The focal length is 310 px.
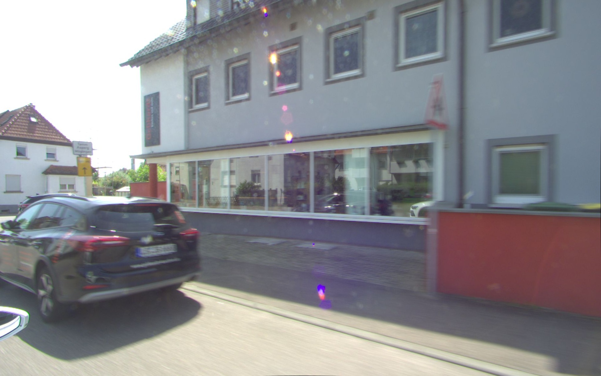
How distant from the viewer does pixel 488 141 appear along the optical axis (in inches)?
254

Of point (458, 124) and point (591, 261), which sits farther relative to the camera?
point (458, 124)

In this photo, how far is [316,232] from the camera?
8.70m

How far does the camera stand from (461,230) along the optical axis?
169 inches

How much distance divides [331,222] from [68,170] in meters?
31.1

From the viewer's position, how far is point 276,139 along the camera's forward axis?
28.8ft

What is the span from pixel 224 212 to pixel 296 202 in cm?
245

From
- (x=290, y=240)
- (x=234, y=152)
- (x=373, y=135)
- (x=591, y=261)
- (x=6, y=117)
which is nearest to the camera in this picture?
(x=591, y=261)

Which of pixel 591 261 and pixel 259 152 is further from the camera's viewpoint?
pixel 259 152

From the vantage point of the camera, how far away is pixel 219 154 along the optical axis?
417 inches

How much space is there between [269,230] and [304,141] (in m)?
2.97

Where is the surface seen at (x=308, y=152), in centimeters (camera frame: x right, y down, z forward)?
(22, -112, 866)

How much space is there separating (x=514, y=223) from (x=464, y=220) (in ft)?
1.89

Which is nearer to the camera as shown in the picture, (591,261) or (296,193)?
(591,261)

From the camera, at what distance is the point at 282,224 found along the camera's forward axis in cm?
935

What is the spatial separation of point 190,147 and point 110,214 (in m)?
8.37

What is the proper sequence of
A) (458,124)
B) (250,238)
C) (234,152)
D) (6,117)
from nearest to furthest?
(458,124), (250,238), (234,152), (6,117)

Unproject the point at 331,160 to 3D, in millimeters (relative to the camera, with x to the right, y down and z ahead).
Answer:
(1001, -1035, 9854)

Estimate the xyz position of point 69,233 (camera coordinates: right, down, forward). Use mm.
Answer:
(-2798, 459, 3717)

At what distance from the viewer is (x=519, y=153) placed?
6280 mm

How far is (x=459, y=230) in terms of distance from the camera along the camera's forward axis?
431cm

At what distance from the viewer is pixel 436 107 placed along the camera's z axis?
4.10 m

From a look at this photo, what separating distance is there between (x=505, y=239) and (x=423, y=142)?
3.44m
